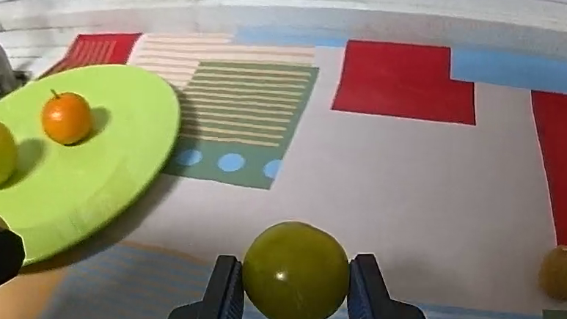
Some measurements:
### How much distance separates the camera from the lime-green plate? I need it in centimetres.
about 27.7 centimetres

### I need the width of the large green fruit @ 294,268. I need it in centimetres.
about 2.8 centimetres

